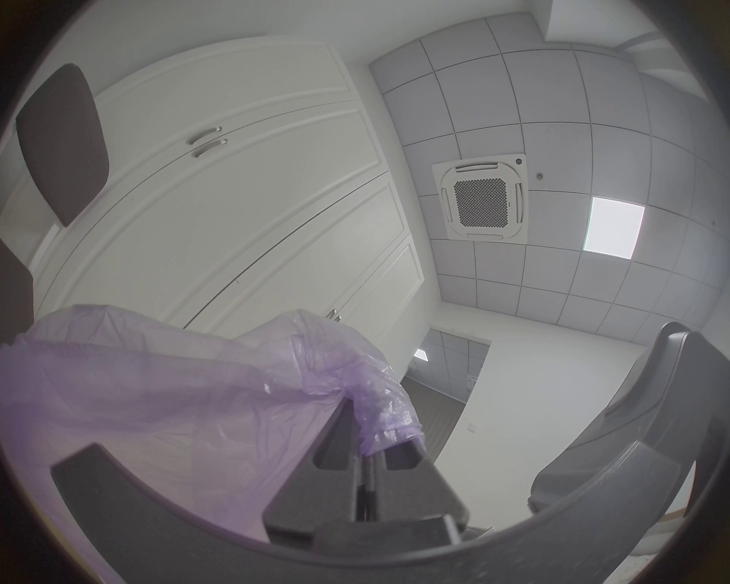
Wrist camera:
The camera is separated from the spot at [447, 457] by 62.1 inches.
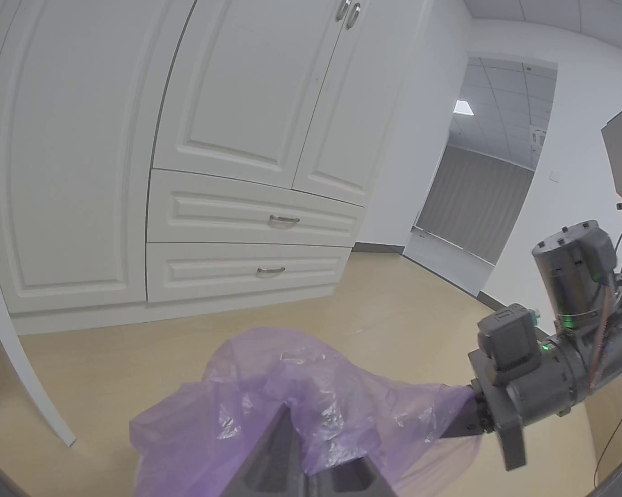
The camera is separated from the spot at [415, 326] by 42.4 inches.
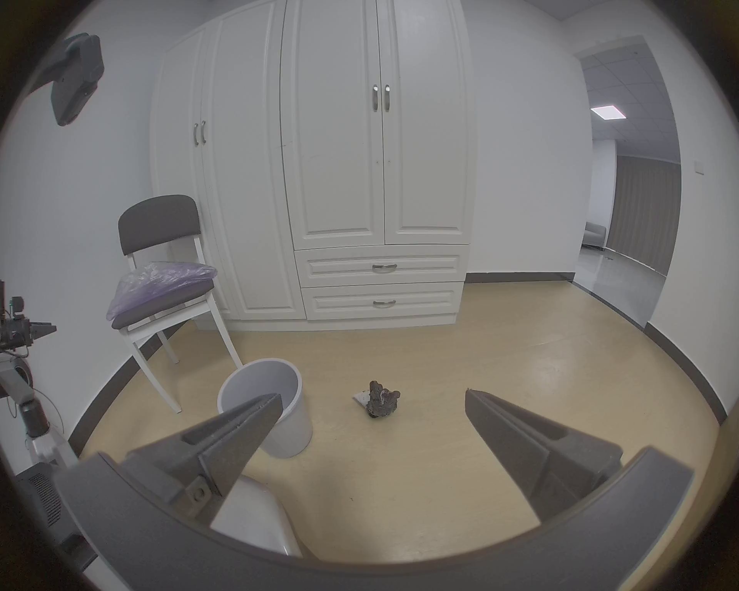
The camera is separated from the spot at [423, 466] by 17.5 inches.
